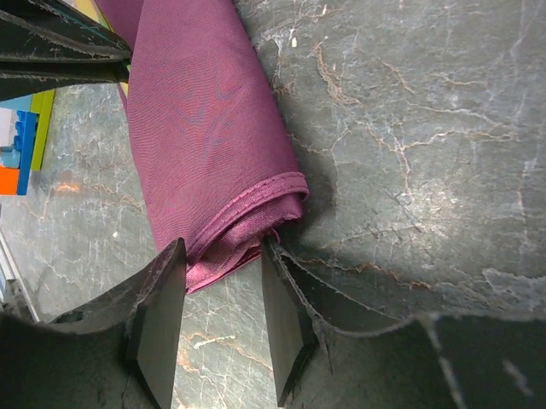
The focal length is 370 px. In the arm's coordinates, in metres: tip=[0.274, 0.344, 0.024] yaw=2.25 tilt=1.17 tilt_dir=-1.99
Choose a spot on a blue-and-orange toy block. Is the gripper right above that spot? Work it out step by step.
Blue-and-orange toy block: pixel (2, 181)
Going straight down, the gripper lands at: (223, 247)
Gap right in the image: about -0.333 m
Gap up in the image: about 0.062 m
Image right, in the arm's axes = (cos(yaw), sin(yaw)) = (cos(2.25), sin(2.25)) = (-0.628, 0.778)
Image up, in the arm's axes = (-sin(yaw), cos(yaw)) = (-0.778, -0.628)
Move = gap right * image right + gap up * image up = -0.333 * (-0.628, 0.778) + 0.062 * (-0.778, -0.628) = (0.161, -0.298) m
Target = tip + move = (0.274, 0.344) + (0.161, -0.298) = (0.435, 0.046) m
Length of the move = sqrt(0.161^2 + (-0.298)^2) = 0.339 m
Lined up (within 0.02 m)? 0.339 >= 0.02, so no
